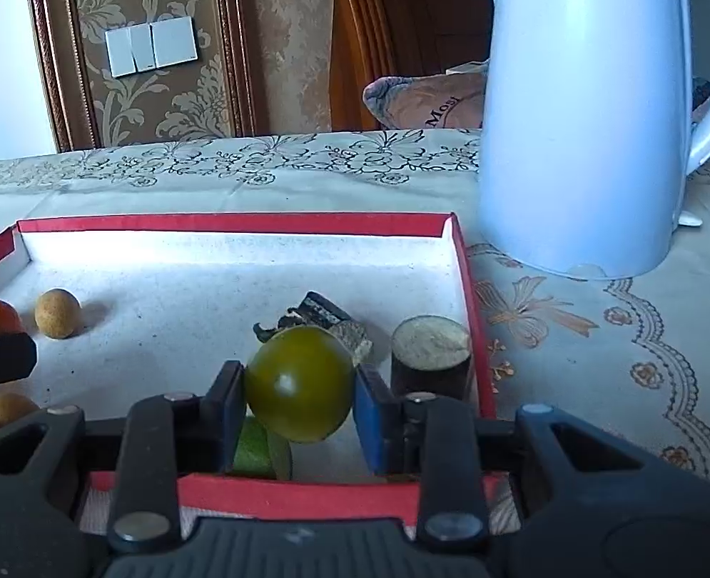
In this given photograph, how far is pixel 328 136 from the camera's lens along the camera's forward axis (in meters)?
0.574

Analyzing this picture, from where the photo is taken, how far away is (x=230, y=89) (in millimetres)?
1010

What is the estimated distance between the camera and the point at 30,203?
457mm

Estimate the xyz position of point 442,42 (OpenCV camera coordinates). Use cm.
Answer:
(23.2, -60.7, 122.0)

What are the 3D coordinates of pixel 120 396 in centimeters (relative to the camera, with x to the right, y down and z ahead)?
(-11.2, 5.4, 23.8)

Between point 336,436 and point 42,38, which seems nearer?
point 336,436

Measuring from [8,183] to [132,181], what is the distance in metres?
0.198

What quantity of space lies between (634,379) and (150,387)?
236mm

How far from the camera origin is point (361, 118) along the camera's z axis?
1161 millimetres

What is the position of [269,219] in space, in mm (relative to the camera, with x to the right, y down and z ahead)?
(-53, -43, 325)

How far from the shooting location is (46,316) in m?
0.263

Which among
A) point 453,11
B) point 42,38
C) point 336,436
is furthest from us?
point 453,11

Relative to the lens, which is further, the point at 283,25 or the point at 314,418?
the point at 283,25

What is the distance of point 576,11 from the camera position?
0.827 feet

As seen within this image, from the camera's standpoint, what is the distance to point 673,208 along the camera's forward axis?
0.310 meters

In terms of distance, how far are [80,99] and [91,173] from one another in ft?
1.336

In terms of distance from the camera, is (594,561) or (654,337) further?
(654,337)

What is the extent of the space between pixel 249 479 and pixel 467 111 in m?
0.927

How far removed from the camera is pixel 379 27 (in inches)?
42.53

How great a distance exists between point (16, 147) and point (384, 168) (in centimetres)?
73.8

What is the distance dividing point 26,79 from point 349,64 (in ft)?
2.261

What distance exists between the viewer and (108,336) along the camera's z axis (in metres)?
0.277

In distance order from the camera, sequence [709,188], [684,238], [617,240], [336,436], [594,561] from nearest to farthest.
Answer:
[594,561], [336,436], [617,240], [684,238], [709,188]
